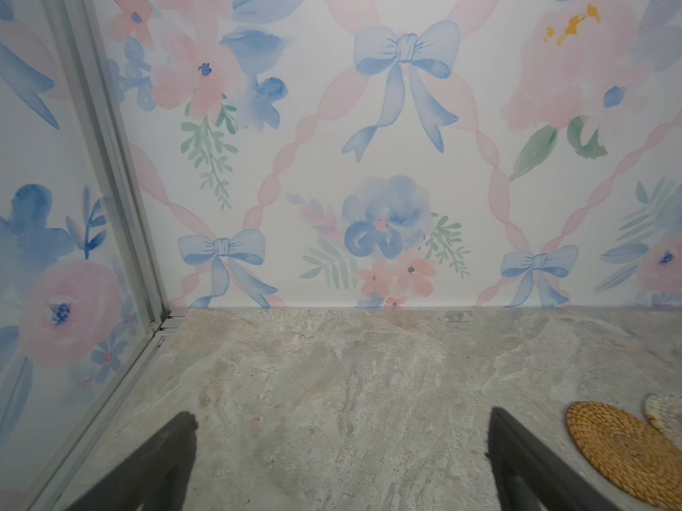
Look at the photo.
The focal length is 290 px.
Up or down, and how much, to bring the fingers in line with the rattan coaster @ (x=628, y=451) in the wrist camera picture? Down 0.218 metres
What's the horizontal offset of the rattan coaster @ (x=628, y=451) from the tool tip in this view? Right 0.316 metres
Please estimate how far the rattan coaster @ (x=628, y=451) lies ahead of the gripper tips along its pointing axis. 0.124 metres
